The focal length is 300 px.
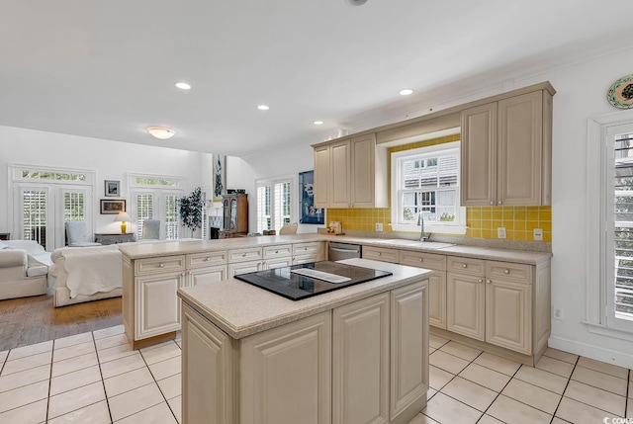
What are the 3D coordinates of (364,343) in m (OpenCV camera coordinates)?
(0.25, 0.69, 1.60)

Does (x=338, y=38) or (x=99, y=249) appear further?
(x=99, y=249)

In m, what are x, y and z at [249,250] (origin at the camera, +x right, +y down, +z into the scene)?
(-0.79, 0.45, 3.58)

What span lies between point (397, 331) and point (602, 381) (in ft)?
6.14

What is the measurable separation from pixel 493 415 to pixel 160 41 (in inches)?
139

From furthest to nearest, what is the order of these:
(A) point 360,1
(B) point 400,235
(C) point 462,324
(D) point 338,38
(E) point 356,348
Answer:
(B) point 400,235, (C) point 462,324, (D) point 338,38, (A) point 360,1, (E) point 356,348

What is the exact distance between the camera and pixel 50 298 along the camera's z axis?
4.51 m

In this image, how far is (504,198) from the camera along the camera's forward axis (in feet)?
9.28

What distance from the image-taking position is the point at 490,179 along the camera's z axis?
2918 mm

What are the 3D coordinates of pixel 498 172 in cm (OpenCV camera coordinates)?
(171, -37, 286)

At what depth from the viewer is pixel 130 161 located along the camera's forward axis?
29.0 feet

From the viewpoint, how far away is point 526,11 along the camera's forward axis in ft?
6.56

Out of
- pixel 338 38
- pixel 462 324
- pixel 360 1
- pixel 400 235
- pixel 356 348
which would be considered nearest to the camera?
pixel 356 348

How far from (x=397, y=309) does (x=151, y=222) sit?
8578mm

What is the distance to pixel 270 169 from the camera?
21.0 feet

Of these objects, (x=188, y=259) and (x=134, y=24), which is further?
(x=188, y=259)

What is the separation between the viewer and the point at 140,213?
9031 mm

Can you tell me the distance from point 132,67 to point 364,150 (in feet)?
9.03

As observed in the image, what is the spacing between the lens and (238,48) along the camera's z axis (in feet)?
8.09

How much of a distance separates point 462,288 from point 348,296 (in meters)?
1.87

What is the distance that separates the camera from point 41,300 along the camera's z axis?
4.41 meters

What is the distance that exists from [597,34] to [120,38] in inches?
141
